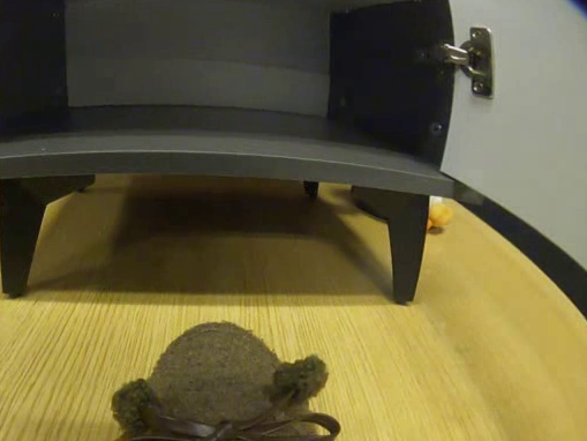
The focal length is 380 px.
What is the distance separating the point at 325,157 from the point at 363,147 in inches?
2.94

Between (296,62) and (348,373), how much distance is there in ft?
1.31

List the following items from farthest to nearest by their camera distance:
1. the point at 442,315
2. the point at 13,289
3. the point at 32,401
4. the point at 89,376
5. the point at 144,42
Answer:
the point at 144,42 → the point at 442,315 → the point at 13,289 → the point at 89,376 → the point at 32,401

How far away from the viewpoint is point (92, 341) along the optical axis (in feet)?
0.66

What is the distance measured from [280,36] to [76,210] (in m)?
0.35

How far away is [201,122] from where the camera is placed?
30.2 cm

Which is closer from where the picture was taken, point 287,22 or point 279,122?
point 279,122

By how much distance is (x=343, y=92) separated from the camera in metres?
0.43

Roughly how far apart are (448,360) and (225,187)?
0.38 m

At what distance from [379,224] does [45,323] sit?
0.41 meters

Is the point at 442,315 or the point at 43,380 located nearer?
the point at 43,380

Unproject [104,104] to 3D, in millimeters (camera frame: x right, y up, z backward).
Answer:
(-210, 171, -399)

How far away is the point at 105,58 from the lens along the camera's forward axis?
1.237ft

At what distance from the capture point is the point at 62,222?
347 mm

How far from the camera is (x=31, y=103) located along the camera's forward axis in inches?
10.51

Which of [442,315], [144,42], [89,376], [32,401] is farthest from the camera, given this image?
[144,42]

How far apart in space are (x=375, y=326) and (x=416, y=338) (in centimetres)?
3.8

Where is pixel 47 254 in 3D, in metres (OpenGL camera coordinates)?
(-0.215, -0.030, -0.283)

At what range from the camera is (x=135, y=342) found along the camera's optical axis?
0.695 feet

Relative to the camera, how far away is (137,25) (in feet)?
1.22

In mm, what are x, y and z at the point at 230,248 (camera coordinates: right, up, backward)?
(-60, -31, -355)

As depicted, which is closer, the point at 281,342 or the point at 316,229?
the point at 281,342

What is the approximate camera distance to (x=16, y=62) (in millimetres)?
226
